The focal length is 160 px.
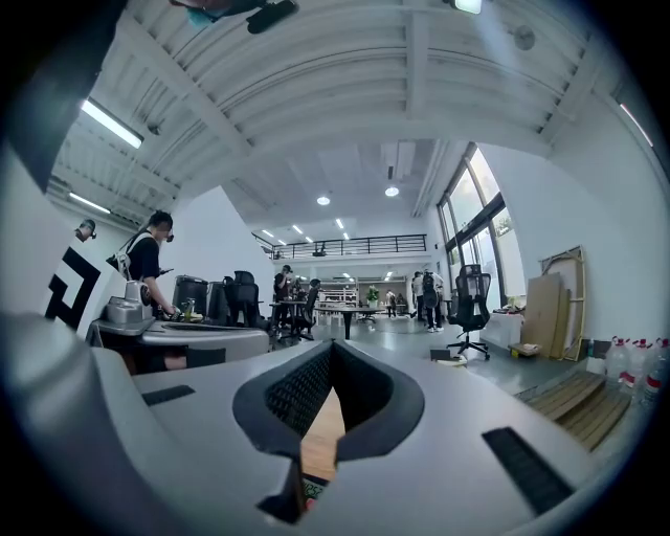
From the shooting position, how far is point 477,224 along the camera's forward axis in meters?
3.076

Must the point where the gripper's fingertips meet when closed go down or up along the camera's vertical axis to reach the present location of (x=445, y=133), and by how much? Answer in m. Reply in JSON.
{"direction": "up", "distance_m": 1.415}

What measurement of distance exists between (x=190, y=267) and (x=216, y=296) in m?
0.821

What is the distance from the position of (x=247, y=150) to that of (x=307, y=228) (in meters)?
5.802

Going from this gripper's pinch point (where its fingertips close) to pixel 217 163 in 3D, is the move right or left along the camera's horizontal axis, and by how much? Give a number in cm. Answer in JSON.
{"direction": "left", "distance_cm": 166.8}

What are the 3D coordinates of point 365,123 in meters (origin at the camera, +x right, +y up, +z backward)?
(0.307, 1.392, -1.237)

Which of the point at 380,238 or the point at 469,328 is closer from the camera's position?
the point at 469,328

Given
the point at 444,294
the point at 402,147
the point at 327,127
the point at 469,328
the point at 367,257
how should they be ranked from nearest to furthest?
1. the point at 327,127
2. the point at 469,328
3. the point at 402,147
4. the point at 444,294
5. the point at 367,257

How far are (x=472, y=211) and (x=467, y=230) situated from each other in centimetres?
54.0

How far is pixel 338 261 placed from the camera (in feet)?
21.763

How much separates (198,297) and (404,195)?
289.01 inches

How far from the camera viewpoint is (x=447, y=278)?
4.771 m

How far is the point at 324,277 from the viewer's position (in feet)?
23.551

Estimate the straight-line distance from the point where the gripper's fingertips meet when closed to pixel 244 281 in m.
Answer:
2.130

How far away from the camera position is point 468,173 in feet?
10.480

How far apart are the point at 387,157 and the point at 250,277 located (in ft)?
16.768

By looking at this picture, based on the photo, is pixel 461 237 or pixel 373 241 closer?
pixel 461 237

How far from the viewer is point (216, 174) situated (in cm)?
172.1

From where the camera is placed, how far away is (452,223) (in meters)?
4.433

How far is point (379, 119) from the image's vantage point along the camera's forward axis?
120.3cm

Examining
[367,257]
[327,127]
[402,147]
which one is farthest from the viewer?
[367,257]

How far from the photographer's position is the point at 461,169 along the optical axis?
3483 mm

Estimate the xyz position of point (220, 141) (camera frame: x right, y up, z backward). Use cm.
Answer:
(-146.5, 156.4, -144.8)

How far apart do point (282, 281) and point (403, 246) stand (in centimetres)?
521.9

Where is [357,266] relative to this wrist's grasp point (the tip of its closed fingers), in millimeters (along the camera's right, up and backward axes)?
(976, -59, -6567)

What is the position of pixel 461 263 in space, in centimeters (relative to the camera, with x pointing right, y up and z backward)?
(381.2, 1.5, -402.0)
